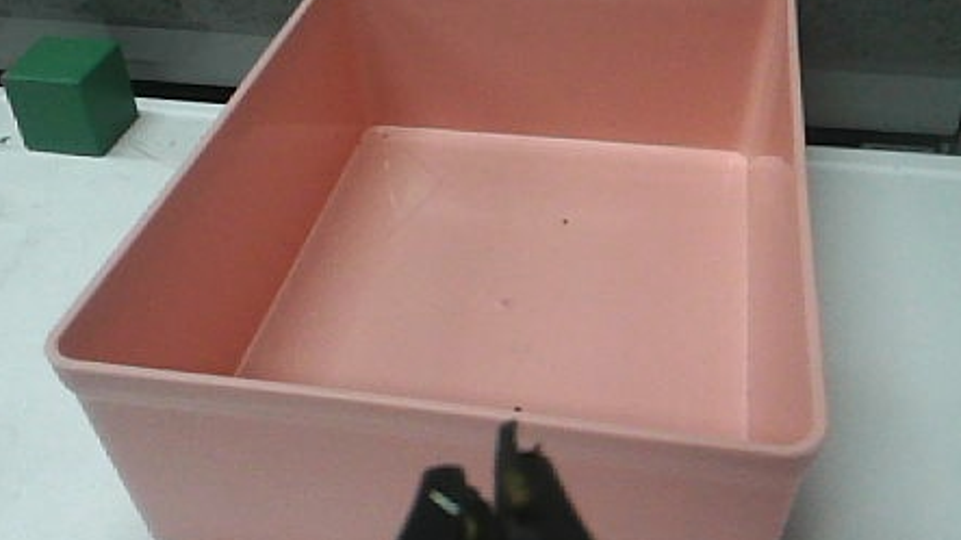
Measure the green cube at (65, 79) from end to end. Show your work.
True span ≈ 7.1 cm
Edge pixels: (54, 37), (86, 154)
Span in pixels = √((86 - 54)² + (154 - 37)²) = 121 px
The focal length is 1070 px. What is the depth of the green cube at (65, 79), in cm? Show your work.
Distance from the camera = focal length × true span / span in pixels = 1070 × 7.1 / 121 = 62.8 cm
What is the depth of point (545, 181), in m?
0.58
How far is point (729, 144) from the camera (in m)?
0.59
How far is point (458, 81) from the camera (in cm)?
59.9
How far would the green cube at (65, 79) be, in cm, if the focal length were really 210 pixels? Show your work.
Distance from the camera = focal length × true span / span in pixels = 210 × 7.1 / 121 = 12.3 cm
